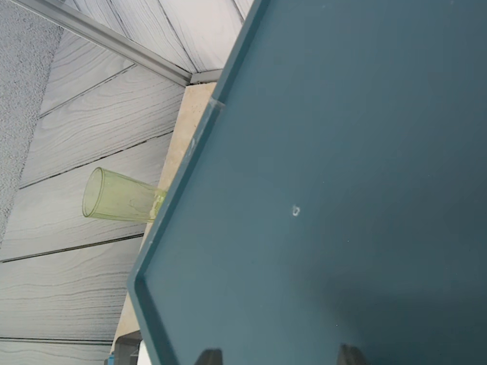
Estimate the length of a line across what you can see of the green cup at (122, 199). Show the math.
Real span ≈ 7.2 cm
Opposite edges: (116, 219), (129, 178)
Span in pixels = √((129 − 116)² + (219 − 178)²) = 43 px
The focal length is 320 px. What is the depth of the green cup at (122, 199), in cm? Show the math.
Distance from the camera = focal length × real span ÷ span in pixels = 320 × 7.2 ÷ 43 = 53.6 cm
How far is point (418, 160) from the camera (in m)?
0.10
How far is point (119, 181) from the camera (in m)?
0.56
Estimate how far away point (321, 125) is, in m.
0.13
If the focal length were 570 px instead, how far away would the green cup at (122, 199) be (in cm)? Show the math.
Distance from the camera = focal length × real span ÷ span in pixels = 570 × 7.2 ÷ 43 = 95.4 cm
